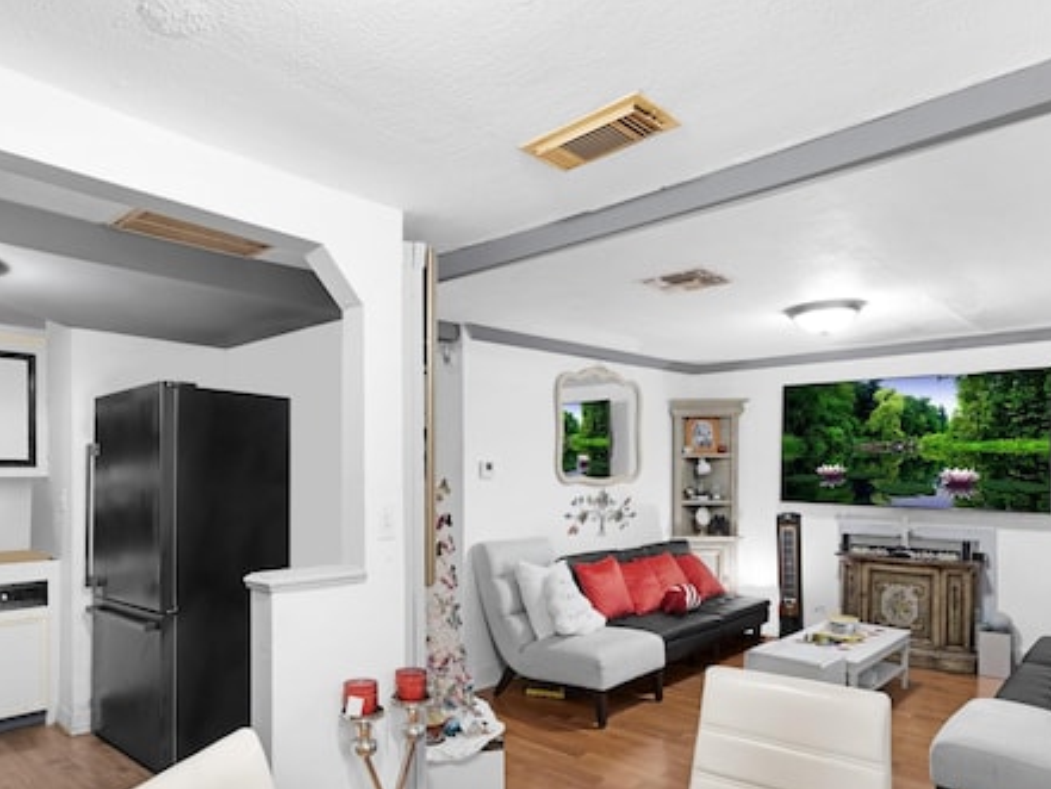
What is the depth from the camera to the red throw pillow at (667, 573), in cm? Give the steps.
Edges: (658, 553), (676, 586)
Real size across the line of sight ≈ 27.5 cm
Size in the image = sqrt((676 - 658)^2 + (586 - 553)^2) = 38 px
Focal length ≈ 740 px
Depth = focal length * real size / size in the image = 740 * 27.5 / 38 = 535.5 cm
